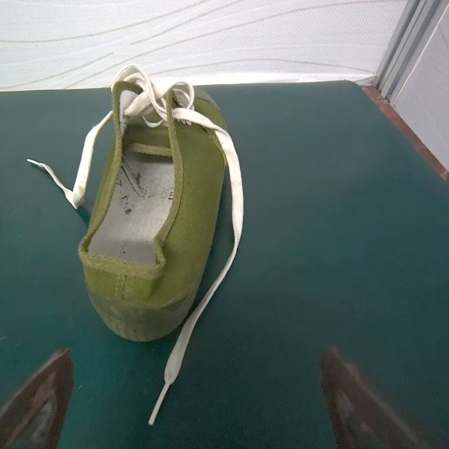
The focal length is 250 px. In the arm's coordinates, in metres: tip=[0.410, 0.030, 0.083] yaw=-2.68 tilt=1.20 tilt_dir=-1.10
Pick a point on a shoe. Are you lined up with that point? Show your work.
Shoe: pixel (168, 233)
Going straight down, the gripper lands at: (199, 403)
Offset right in the image ≈ -0.018 m
Offset up in the image ≈ 0.073 m
Image right, in the arm's axes = (cos(yaw), sin(yaw)) = (cos(-2.68), sin(-2.68)) = (-0.895, -0.445)
Image up, in the arm's axes = (-sin(yaw), cos(yaw)) = (0.445, -0.895)
Move = offset right × image right + offset up × image up = -0.018 × (-0.895, -0.445) + 0.073 × (0.445, -0.895) = (0.049, -0.057) m
Target = tip + move = (0.410, 0.030) + (0.049, -0.057) = (0.459, -0.027) m
Length of the move = √(0.049² + (-0.057)²) = 0.075 m
Lined up (within 0.02 m)? 0.075 ≥ 0.02, so no
